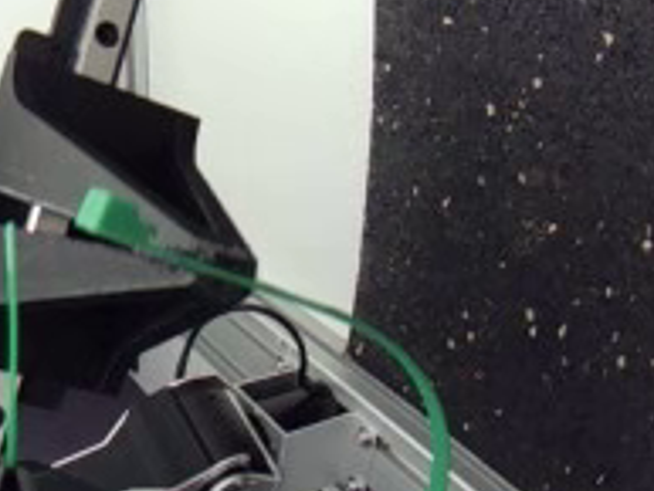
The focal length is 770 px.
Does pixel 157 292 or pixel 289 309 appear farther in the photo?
pixel 289 309

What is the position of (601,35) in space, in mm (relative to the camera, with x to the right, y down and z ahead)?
(135, -93, 338)

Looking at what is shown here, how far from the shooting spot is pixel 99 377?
17.0cm

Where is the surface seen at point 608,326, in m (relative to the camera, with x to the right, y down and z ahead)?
(0.143, 0.037, 0.363)

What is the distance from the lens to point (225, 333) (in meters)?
0.633

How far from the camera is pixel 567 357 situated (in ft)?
1.269

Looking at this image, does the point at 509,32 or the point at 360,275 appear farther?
the point at 360,275

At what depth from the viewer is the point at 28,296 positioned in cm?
12.9

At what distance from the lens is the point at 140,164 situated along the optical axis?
0.173 m

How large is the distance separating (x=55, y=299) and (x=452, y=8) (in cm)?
33.6

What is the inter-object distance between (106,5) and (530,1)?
253 mm

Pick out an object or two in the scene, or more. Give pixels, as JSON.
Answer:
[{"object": "tie", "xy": [11, 364]}]

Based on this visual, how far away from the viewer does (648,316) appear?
343mm

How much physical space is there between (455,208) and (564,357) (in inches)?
4.09

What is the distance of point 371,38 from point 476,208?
132mm

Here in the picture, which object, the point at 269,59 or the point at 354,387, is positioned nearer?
the point at 354,387

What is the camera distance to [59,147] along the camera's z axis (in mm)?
133

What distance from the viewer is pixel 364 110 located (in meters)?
0.504
